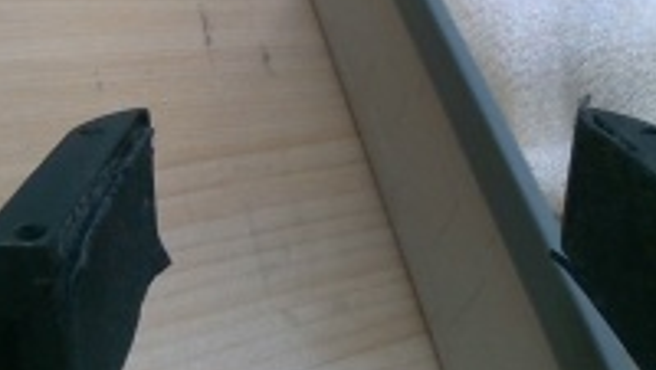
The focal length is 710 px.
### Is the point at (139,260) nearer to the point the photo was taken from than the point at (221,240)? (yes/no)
Yes

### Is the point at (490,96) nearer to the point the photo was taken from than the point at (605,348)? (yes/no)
No

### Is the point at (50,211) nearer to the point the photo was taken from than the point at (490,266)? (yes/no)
Yes

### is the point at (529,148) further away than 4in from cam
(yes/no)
Yes

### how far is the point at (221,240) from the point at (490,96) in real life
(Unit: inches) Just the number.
4.0

